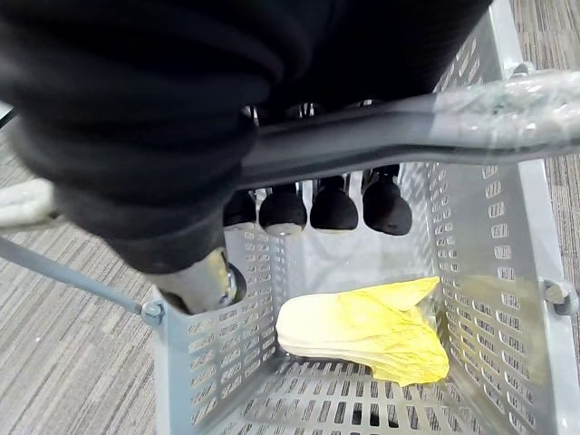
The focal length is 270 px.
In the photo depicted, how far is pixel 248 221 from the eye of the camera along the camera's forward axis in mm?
115

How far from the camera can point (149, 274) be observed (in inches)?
2.79

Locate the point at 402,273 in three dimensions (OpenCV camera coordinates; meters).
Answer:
(0.168, 0.063, 0.382)

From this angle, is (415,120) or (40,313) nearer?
(415,120)

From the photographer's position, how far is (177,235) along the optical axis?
61 mm

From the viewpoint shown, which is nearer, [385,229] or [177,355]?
[385,229]

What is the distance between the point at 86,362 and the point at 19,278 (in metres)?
0.429

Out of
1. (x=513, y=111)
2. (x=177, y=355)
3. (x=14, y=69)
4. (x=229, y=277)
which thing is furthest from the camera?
(x=177, y=355)

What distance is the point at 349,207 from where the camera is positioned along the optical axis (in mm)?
117

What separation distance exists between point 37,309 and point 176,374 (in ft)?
3.285

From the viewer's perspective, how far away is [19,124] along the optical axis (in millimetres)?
44

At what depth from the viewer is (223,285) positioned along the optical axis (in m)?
0.089

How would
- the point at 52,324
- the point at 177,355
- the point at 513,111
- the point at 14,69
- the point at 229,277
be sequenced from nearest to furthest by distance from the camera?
the point at 14,69, the point at 513,111, the point at 229,277, the point at 177,355, the point at 52,324

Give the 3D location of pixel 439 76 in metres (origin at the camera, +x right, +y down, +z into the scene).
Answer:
(0.039, -0.037, 0.067)

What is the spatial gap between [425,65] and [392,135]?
0.016 m

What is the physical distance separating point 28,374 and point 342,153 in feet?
3.902

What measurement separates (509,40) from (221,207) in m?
0.207

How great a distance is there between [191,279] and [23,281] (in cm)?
122.7

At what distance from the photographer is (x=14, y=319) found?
89.2 centimetres

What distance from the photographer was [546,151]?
6.0cm

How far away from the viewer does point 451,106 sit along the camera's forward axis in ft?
0.203

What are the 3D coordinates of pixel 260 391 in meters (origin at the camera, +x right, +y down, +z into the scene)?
(-0.023, 0.173, 0.289)
